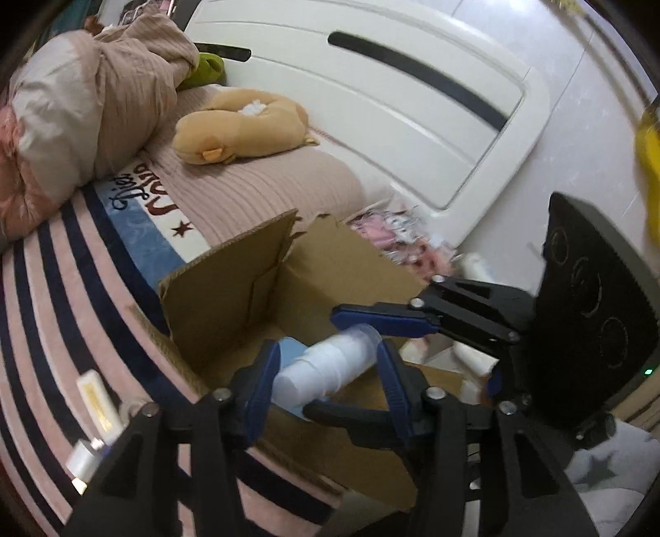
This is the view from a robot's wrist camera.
Find which of the spot at pixel (261, 314) and the spot at pixel (449, 273) lies farther from the camera. -> The spot at pixel (449, 273) lies farther out.
Find which of the spot at pixel (129, 173) and the spot at pixel (115, 274) lies farther from the camera. -> The spot at pixel (129, 173) is farther.
Pick the farther one: the tan plush toy or the spot at pixel (508, 235). -> It would be the spot at pixel (508, 235).
Give the pixel coordinates of a white headboard. -> (413, 103)
